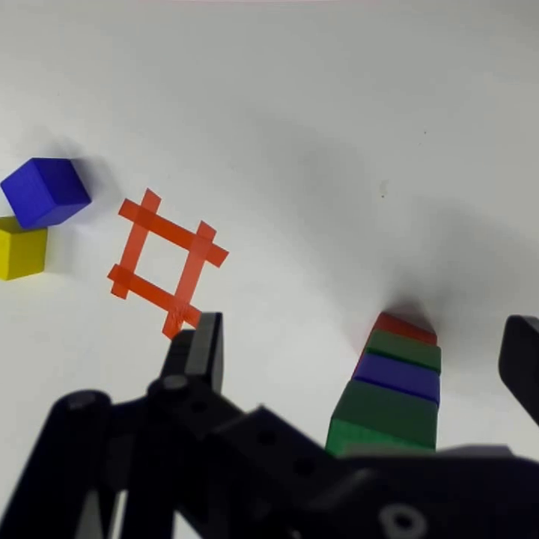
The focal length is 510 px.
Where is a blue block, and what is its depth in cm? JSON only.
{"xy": [43, 188], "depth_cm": 46.9}
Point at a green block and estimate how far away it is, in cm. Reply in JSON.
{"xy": [389, 345], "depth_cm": 35.2}
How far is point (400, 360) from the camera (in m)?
0.334
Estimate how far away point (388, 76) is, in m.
0.401
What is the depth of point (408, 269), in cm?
42.3
